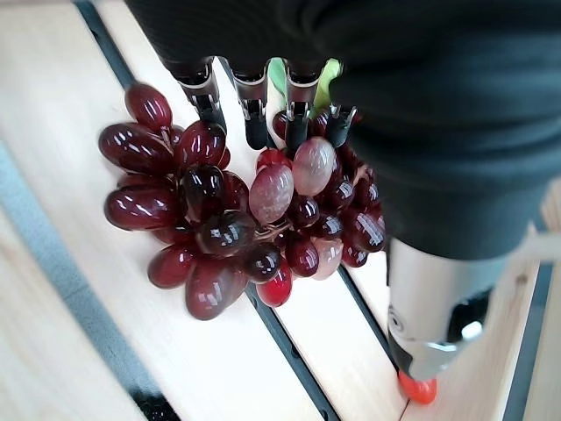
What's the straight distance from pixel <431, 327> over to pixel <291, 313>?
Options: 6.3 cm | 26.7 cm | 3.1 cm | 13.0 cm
13.0 cm
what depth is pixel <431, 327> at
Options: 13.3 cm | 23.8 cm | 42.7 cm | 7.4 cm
7.4 cm
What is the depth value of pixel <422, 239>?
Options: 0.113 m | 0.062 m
0.062 m
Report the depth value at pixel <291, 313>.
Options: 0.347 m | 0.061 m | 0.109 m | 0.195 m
0.195 m
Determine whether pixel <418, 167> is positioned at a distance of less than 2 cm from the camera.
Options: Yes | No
No
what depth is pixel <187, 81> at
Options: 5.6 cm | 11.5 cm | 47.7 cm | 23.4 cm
11.5 cm
